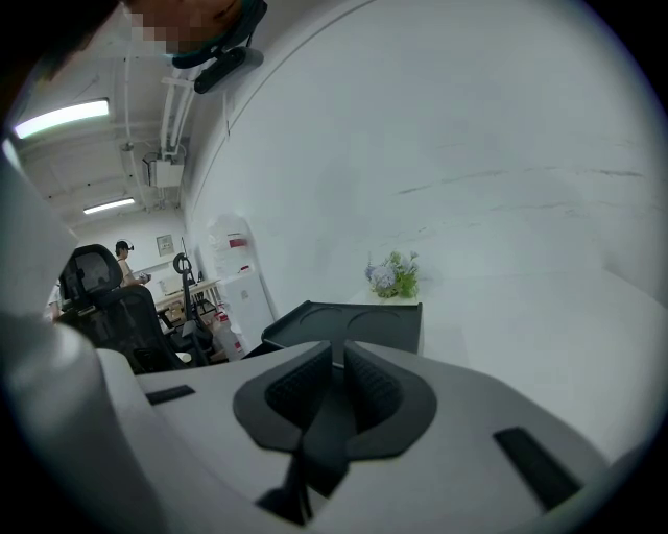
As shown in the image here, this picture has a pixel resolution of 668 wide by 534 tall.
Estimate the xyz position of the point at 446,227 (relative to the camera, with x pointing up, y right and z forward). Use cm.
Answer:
(11.6, 32.4, 40.4)

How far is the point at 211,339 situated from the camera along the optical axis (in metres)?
1.126

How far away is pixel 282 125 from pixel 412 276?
93.6cm

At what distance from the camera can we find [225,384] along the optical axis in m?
0.047

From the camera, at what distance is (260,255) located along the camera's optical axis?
1050mm

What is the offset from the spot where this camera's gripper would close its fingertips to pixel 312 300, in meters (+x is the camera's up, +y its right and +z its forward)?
(-0.134, -0.126, 0.745)

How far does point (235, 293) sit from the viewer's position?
974 millimetres

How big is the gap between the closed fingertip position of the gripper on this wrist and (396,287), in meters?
0.329

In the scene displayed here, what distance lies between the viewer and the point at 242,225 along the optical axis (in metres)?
1.067

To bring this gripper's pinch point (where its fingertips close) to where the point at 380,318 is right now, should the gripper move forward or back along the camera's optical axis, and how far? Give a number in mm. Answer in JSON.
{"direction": "forward", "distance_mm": 121}

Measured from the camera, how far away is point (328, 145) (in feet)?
1.768

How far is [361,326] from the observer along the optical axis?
0.721 ft

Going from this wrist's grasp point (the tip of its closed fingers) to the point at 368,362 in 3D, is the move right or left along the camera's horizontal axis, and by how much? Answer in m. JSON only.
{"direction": "right", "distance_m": 0.024}

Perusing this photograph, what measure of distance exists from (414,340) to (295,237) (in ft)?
2.411

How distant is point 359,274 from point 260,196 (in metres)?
0.782

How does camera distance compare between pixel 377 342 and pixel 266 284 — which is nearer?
pixel 377 342

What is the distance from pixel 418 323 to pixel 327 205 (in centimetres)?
56.7

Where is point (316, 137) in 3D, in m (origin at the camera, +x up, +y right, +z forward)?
(0.551, -0.084, 0.553)

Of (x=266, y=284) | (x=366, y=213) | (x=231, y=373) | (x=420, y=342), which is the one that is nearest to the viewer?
(x=231, y=373)

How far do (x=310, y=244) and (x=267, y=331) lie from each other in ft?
1.789

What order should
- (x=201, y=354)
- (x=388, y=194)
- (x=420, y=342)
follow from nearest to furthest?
1. (x=420, y=342)
2. (x=388, y=194)
3. (x=201, y=354)

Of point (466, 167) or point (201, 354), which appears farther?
point (201, 354)

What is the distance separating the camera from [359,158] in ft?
1.610

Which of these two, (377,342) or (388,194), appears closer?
(377,342)

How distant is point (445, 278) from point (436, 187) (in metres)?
0.283

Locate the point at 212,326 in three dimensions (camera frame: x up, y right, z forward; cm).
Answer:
(-59.7, -123.6, 127.2)

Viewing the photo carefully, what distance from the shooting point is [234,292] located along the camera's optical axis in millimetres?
968
